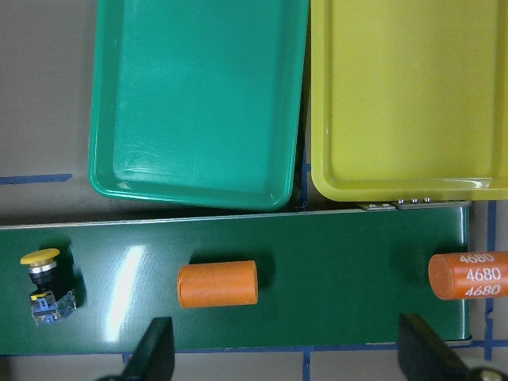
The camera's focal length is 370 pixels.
Prompt: I need the yellow-capped button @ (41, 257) at the yellow tray @ (409, 83). Do I move it left or right in the picture?
Response: right

Prompt: Which direction, right or left, would a robot push the yellow tray @ (409, 83) to get it to the teal tray @ (198, 77)?
Response: left

Prompt: Does forward motion of 13 centimetres put the gripper's fingertips on the near side of the point level with the yellow tray @ (409, 83)?
Response: yes

Prompt: After a forward step of 39 centimetres, would the gripper's fingertips sit short of the yellow-capped button?
Response: no

